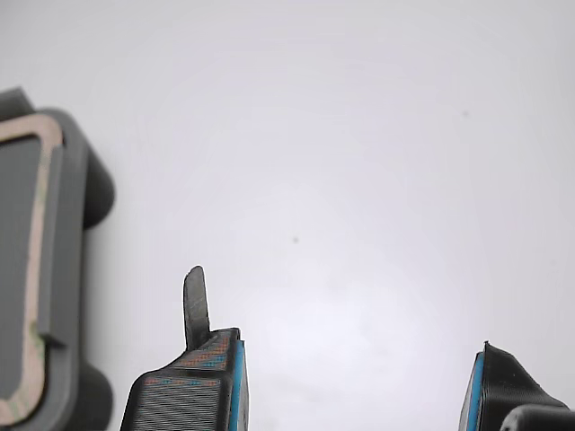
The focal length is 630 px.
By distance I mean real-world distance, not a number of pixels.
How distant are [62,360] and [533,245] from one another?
23.3 centimetres

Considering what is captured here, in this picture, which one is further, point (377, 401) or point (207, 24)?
point (207, 24)

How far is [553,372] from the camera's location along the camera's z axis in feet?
0.878

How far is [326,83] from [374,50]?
0.039 m

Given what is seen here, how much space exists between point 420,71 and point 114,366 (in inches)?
9.43

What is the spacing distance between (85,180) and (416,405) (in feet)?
0.649

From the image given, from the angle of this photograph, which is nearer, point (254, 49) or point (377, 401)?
point (377, 401)

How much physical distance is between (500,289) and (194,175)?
173 millimetres

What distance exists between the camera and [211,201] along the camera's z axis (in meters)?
0.326

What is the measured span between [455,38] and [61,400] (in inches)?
12.01

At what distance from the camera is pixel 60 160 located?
0.856 ft

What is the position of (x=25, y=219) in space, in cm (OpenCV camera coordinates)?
(-13.0, -0.5, 26.8)

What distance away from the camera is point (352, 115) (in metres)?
0.342

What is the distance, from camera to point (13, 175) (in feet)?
0.924

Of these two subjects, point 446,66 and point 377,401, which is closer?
point 377,401

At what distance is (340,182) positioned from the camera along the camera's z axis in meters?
0.324

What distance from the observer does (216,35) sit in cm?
38.0

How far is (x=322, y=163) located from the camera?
12.99 inches

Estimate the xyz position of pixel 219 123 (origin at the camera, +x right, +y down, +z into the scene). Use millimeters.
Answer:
(-45, -61, 348)

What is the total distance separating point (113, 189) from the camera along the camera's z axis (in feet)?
1.092

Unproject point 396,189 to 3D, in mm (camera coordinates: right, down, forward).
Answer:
(51, -21, 319)
